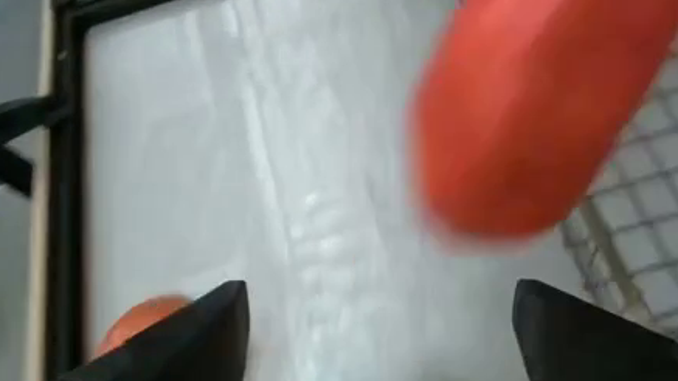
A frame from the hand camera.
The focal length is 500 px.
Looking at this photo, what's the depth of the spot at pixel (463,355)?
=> That's 30.2 centimeters.
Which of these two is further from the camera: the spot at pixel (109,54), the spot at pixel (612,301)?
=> The spot at pixel (109,54), it's more distant.
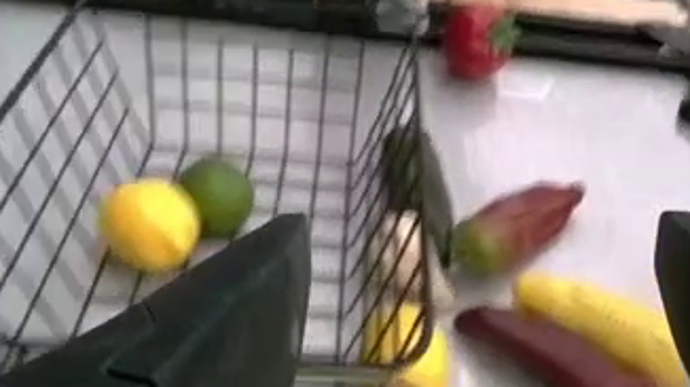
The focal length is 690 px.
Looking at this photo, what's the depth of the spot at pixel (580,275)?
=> That's 48.1 centimeters.
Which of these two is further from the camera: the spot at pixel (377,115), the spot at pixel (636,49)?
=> The spot at pixel (636,49), it's more distant.
